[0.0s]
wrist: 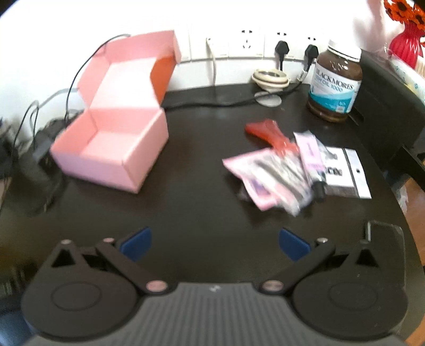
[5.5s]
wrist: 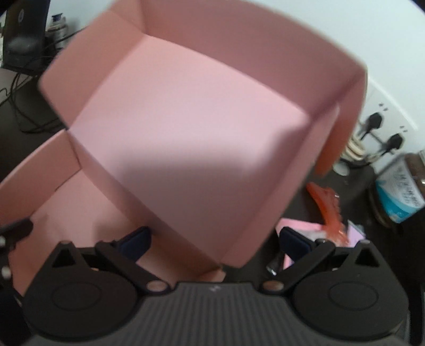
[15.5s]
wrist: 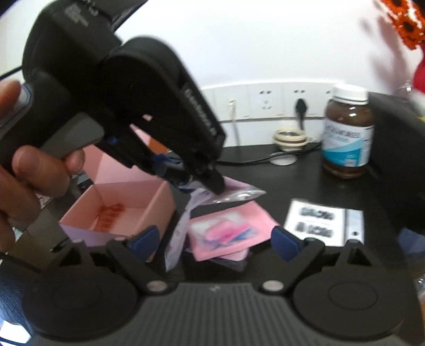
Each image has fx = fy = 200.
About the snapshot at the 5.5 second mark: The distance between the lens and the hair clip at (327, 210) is 218 millimetres.
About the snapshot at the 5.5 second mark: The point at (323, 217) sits 219 millimetres from the camera.
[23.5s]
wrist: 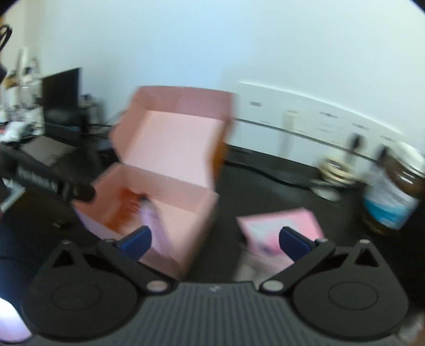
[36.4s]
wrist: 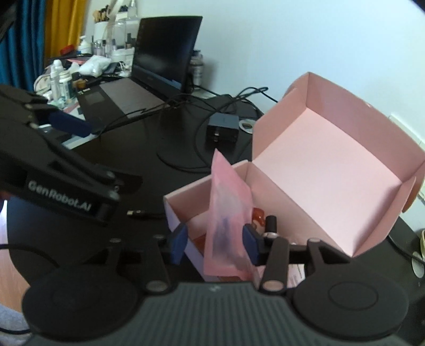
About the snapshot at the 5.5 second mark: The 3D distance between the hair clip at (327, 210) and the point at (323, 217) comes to 9 millimetres.
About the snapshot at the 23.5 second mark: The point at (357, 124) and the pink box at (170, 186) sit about 418 millimetres from each other.
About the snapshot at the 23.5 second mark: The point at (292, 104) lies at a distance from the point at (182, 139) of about 264 millimetres.
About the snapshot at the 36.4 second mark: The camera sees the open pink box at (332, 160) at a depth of 195 millimetres.
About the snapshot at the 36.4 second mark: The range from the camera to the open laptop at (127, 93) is 501 millimetres.
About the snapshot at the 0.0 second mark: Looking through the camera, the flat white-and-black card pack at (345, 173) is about 258 millimetres away.
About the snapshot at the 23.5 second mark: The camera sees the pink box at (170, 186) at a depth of 293 millimetres.
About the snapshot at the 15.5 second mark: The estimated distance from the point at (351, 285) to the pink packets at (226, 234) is 206 millimetres.
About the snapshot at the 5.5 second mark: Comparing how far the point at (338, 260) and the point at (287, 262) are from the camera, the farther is the point at (287, 262).
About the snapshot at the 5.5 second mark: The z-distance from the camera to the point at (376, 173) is 356 millimetres.
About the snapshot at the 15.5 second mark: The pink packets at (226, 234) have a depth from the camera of 249 millimetres.
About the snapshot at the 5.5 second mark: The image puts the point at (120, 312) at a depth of 41 millimetres.
